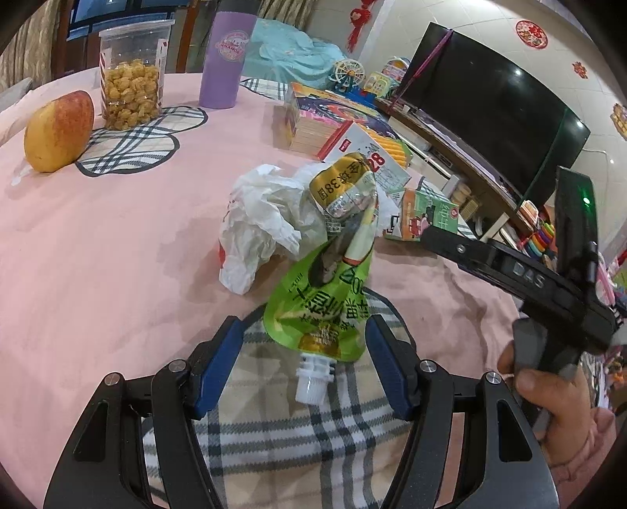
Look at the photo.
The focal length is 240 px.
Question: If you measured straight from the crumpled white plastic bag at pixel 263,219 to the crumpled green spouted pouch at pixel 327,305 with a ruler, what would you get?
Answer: around 0.052 m

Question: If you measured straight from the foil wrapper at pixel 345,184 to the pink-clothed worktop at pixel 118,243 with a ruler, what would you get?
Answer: around 0.150 m

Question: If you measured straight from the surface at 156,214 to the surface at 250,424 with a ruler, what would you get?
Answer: around 0.149 m

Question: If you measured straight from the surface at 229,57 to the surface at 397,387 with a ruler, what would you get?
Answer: around 0.396 m

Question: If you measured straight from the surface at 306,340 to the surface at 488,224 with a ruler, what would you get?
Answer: around 1.508 m

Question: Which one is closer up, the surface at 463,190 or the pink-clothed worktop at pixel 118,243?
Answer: the pink-clothed worktop at pixel 118,243

